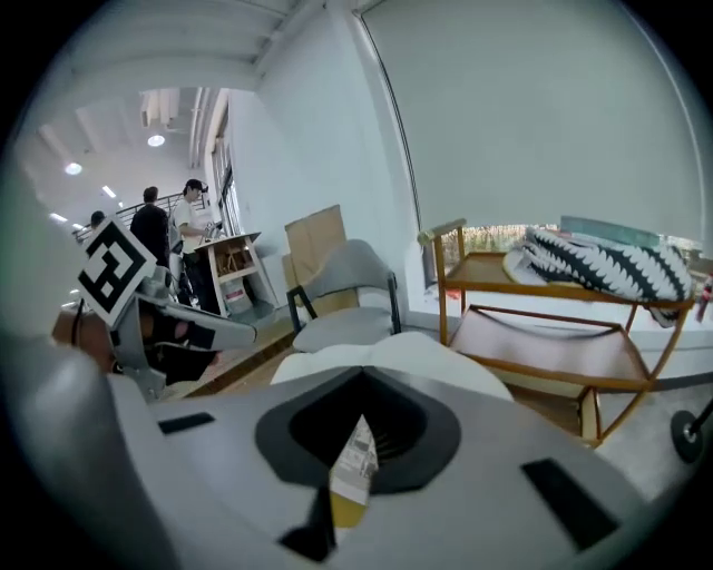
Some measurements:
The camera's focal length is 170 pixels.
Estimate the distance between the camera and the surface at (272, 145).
Close to 111.4 centimeters.

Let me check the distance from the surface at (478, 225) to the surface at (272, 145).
I'd say 168.3 centimeters.

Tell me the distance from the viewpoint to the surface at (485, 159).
The camera is 54.7 centimeters from the surface at (485, 159).

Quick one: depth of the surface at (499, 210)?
I'd say 59.4 centimeters.

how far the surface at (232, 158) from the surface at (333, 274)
About 265.7 centimeters, straight-line.

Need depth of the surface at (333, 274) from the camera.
Around 94.6 centimeters.

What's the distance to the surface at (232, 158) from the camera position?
Maybe 177.4 centimeters.

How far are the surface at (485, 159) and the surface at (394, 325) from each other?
That's roughly 84.4 centimeters.

